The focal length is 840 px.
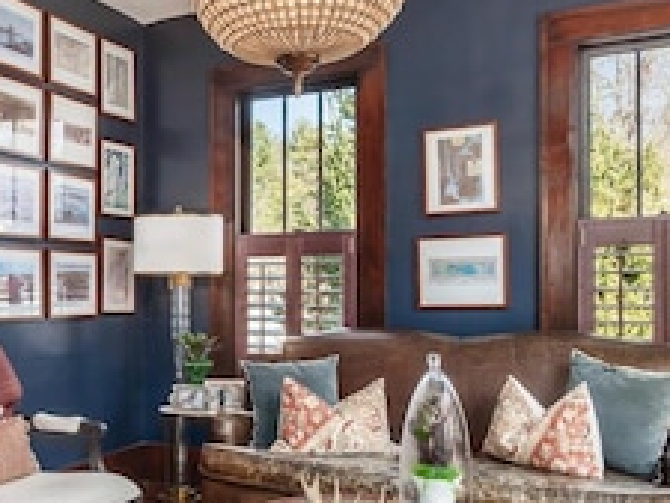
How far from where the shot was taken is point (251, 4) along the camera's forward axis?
7.52 feet

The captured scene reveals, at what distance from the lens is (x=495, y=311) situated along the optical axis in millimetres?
4676

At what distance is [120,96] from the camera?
5.13 m

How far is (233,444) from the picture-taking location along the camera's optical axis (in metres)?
4.04

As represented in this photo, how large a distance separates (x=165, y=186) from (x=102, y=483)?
2.50 m

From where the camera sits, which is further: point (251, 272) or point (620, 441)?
point (251, 272)

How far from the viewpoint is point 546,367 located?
4269 mm

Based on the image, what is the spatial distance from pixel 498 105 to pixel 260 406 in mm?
2034

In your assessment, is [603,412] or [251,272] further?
[251,272]

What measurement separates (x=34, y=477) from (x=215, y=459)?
0.89m

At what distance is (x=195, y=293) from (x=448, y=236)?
5.33 ft

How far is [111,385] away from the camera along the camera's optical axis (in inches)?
196

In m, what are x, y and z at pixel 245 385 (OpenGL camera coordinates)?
(-0.53, -0.76, -4.67)

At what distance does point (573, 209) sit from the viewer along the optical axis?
4614 mm

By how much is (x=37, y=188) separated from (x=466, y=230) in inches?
91.6

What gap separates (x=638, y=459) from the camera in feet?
12.6

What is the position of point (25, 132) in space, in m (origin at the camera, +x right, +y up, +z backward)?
(-1.65, 0.63, -4.26)

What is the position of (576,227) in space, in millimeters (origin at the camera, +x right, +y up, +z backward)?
(1174, 108, -4624)

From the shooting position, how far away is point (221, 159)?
5.22m

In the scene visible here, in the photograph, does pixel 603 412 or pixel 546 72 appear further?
pixel 546 72

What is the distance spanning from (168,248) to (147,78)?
1.45m
